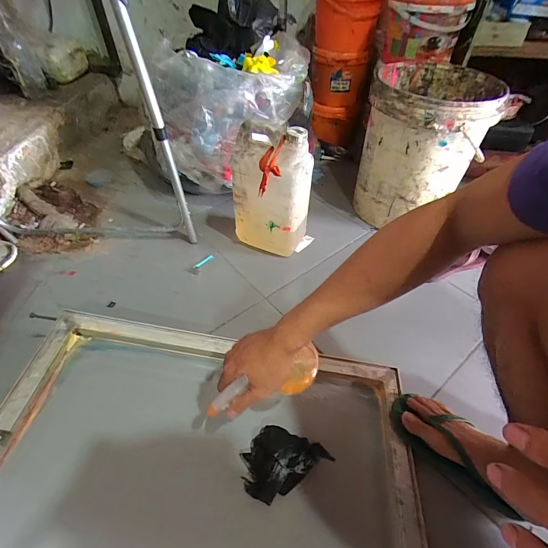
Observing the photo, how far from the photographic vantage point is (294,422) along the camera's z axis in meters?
0.573

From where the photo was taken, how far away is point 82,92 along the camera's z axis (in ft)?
4.292

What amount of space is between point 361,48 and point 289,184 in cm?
66.6

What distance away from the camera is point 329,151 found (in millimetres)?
1260

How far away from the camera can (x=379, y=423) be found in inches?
23.19

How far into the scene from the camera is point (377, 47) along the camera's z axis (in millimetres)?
1106

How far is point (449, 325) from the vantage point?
820 millimetres

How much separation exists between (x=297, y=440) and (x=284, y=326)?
0.234 metres

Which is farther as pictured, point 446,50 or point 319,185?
point 319,185

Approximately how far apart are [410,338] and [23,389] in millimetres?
830

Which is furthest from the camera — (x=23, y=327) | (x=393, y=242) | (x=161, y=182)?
(x=161, y=182)

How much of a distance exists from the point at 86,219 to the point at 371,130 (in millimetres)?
869

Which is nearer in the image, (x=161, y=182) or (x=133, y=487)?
(x=133, y=487)

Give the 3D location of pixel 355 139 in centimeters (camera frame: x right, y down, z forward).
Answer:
(31.2, -51.1, 122.9)

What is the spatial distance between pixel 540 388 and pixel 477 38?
103.0 cm

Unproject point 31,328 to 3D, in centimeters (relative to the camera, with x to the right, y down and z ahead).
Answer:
(-53.8, 12.1, 71.5)

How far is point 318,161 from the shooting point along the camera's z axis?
1264 millimetres

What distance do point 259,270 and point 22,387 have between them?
0.536 metres

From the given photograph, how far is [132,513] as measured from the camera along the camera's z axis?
48.2 cm

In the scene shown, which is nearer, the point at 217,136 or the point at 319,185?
the point at 217,136

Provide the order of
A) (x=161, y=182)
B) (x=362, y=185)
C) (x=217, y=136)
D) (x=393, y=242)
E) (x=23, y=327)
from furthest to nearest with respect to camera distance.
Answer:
1. (x=161, y=182)
2. (x=362, y=185)
3. (x=217, y=136)
4. (x=23, y=327)
5. (x=393, y=242)

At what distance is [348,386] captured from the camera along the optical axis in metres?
0.636

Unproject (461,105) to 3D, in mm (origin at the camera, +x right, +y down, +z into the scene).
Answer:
(401, -360, 690)
